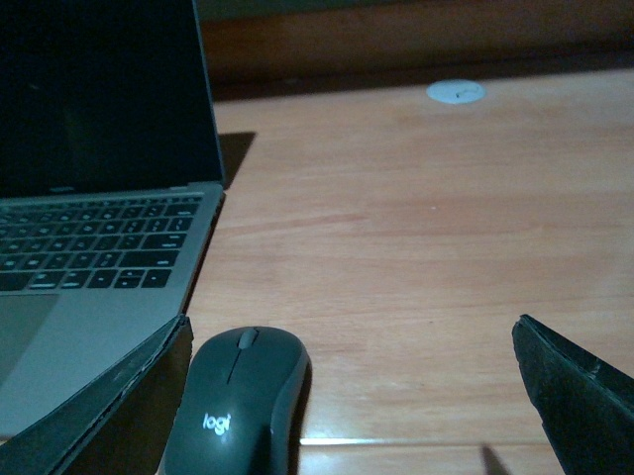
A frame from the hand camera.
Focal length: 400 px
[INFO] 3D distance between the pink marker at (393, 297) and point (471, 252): no pink marker in view
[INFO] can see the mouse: 1
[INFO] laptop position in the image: (89, 198)
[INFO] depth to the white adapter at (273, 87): not in view
